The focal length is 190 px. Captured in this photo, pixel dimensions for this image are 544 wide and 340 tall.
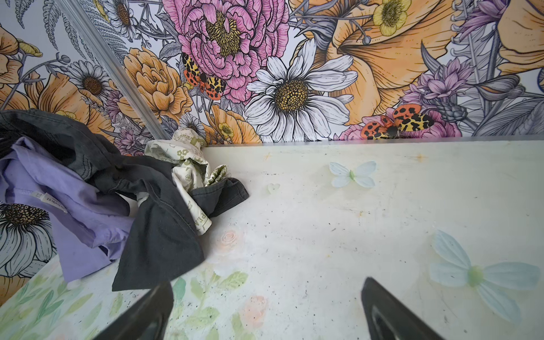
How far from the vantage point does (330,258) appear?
326mm

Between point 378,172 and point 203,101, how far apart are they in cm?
58.4

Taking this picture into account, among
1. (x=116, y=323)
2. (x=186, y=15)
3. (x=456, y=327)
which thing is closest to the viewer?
(x=116, y=323)

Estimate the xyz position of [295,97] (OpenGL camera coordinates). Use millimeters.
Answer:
(82, 214, -532)

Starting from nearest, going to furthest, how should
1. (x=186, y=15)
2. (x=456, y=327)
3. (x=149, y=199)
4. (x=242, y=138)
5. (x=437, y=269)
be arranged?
(x=456, y=327)
(x=437, y=269)
(x=149, y=199)
(x=186, y=15)
(x=242, y=138)

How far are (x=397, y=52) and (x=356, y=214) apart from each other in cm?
32.1

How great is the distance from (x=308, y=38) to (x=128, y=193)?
0.502m

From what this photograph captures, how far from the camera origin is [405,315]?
0.222 feet

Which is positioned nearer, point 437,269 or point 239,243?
point 437,269

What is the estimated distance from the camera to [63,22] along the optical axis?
1.922ft

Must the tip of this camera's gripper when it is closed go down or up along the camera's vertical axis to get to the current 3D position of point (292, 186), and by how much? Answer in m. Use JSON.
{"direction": "up", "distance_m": 0.034}

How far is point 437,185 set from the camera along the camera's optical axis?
14.22 inches

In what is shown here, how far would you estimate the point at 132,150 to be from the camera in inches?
30.63

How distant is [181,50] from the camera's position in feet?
1.874

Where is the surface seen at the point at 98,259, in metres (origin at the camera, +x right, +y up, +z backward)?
(-0.395, -0.175, -0.446)

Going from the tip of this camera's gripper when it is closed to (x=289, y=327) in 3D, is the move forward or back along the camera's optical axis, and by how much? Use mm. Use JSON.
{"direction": "forward", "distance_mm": 180}

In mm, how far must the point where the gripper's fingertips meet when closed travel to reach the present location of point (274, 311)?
245

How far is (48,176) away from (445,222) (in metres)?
0.653

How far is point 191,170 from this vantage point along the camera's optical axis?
442mm

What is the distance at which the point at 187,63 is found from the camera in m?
0.593

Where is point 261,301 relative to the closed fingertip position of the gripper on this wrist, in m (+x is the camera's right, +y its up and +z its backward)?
(-0.006, -0.134, -0.216)

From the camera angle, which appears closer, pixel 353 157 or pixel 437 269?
pixel 437 269

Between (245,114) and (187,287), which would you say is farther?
(245,114)

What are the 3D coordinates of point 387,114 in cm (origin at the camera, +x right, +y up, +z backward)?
(30.1, 15.3, -47.4)

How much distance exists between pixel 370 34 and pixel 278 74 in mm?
218

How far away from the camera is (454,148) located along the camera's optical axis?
0.409m

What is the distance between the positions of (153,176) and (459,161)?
2.044 ft
